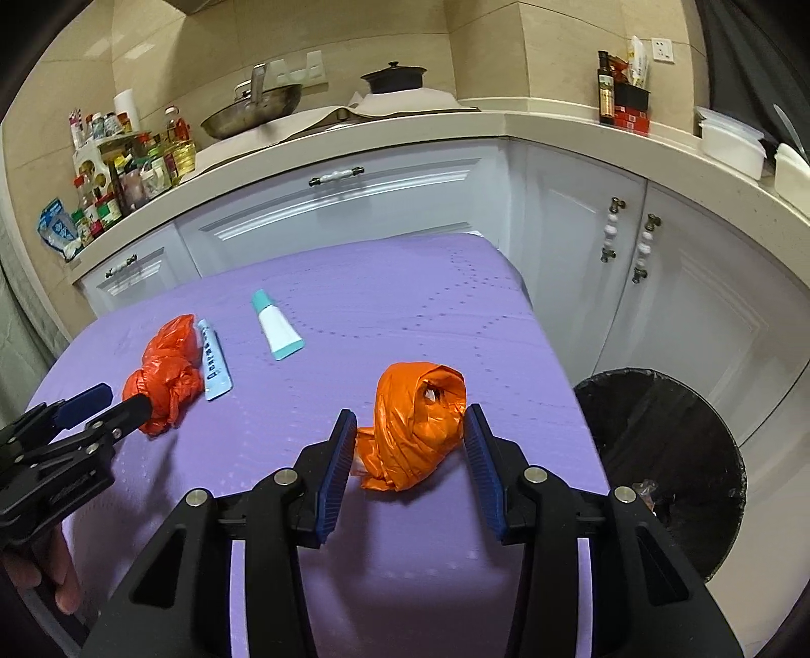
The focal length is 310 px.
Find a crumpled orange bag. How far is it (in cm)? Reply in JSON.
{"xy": [415, 425], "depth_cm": 11.0}
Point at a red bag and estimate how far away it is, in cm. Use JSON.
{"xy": [162, 375], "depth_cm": 16.2}
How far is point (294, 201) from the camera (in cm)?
59.8
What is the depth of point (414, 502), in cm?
12.5
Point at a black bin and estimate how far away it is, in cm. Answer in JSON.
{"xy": [658, 456], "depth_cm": 28.6}
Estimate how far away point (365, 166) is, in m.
0.587
